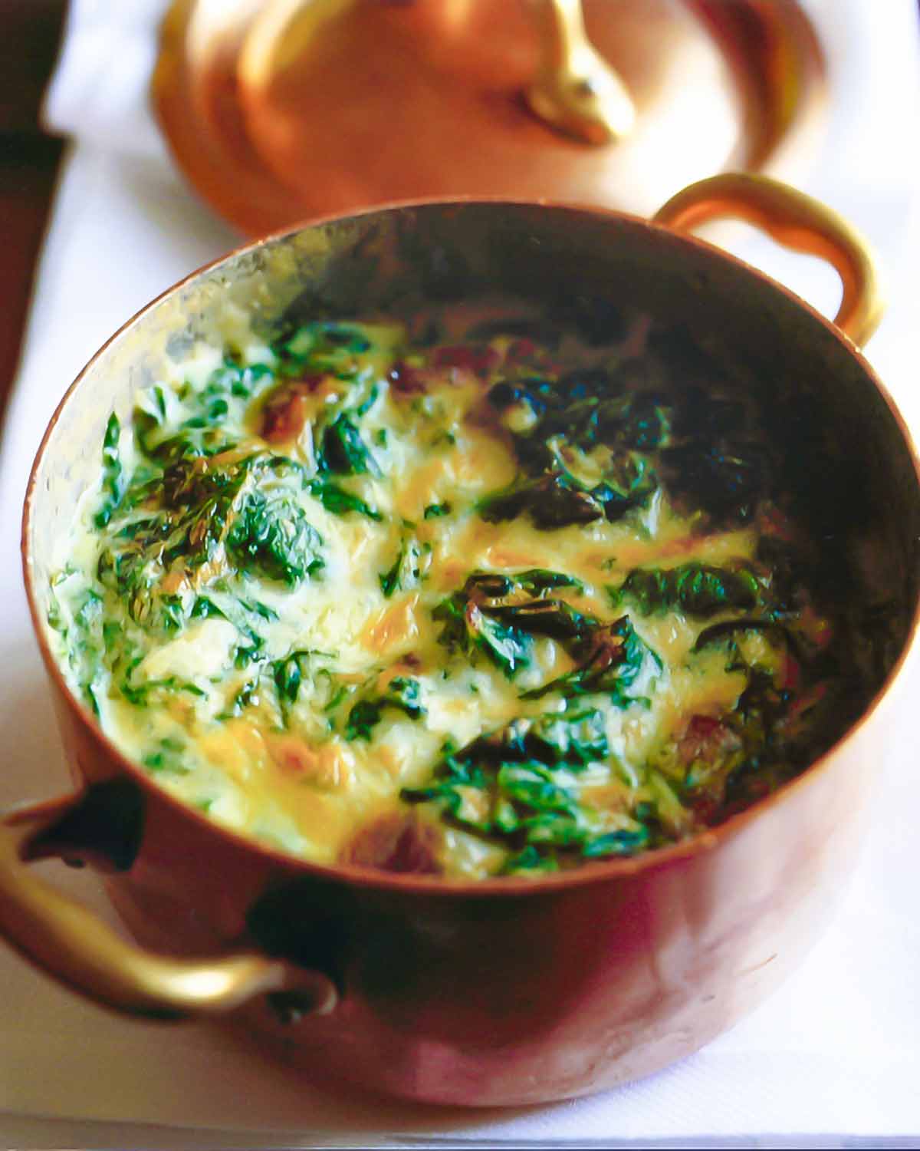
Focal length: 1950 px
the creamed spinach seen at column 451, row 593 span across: 16.5 cm
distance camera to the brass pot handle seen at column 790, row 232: 43.4 cm
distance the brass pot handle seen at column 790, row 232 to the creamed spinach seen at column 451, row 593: 11.0 cm
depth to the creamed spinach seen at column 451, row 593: 42.1 cm
